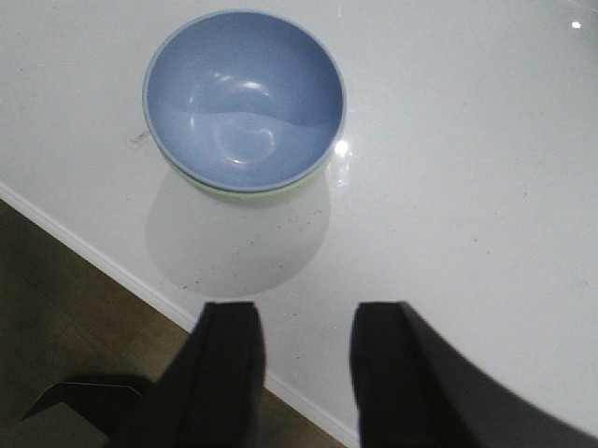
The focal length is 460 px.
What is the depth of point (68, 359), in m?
1.012
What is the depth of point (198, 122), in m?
0.355
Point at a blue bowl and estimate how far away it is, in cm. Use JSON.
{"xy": [244, 102], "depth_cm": 37.0}
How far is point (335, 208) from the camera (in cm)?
36.1
